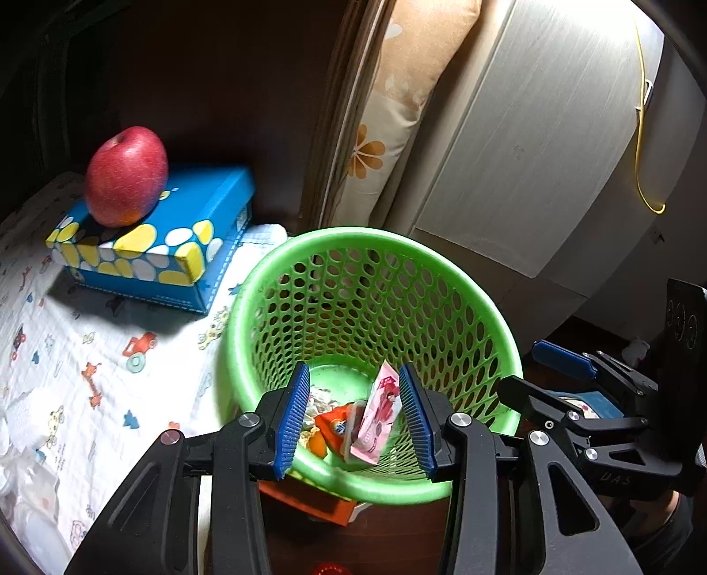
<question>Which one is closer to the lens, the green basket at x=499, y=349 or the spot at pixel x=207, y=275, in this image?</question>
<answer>The spot at pixel x=207, y=275 is nearer the lens.</answer>
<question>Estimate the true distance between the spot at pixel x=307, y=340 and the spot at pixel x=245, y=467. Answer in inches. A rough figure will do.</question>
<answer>I'd say 13 inches.</answer>
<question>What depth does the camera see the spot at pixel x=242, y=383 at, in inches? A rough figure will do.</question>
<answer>Roughly 6 inches.</answer>
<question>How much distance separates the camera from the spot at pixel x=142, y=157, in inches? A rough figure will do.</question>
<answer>It's about 6 inches away.</answer>
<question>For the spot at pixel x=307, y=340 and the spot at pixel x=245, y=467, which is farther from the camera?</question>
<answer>The spot at pixel x=307, y=340, by depth.</answer>
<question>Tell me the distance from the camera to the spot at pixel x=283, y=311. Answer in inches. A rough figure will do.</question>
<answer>11 inches, roughly.</answer>
